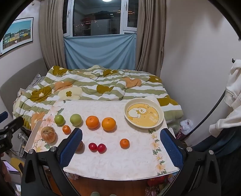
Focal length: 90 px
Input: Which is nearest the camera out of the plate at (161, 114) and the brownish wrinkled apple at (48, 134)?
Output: the brownish wrinkled apple
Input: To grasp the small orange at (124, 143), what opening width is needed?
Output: 3.7 cm
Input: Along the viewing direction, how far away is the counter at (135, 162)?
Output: 27.4 cm
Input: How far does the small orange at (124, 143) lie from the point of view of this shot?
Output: 31.0 cm
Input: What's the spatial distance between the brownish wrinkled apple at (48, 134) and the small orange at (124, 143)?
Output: 30.7 cm
